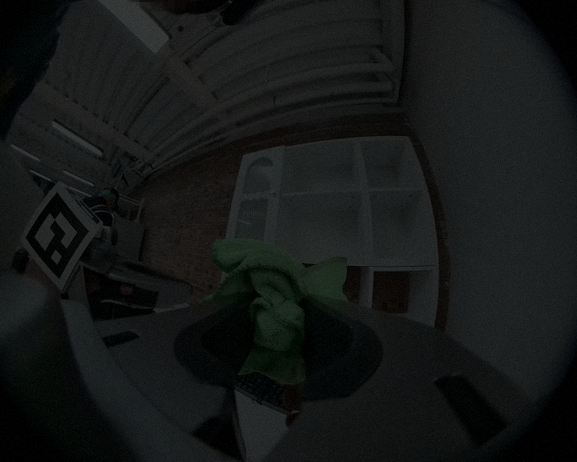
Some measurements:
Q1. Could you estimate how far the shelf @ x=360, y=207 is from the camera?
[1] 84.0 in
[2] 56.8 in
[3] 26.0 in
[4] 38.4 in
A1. [3]

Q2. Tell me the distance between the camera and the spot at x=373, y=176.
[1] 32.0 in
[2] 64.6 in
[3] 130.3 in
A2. [1]

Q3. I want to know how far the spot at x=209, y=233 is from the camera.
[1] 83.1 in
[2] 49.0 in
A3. [2]

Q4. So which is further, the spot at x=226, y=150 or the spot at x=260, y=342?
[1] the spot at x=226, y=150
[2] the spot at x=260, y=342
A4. [1]

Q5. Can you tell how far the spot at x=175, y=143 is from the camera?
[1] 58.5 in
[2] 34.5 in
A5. [1]

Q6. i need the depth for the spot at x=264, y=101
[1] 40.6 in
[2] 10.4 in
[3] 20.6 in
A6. [1]

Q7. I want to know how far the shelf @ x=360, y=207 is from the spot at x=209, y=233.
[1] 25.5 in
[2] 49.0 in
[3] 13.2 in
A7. [2]

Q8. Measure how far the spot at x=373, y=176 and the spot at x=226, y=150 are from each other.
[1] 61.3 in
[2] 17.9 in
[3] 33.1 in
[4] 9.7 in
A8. [1]

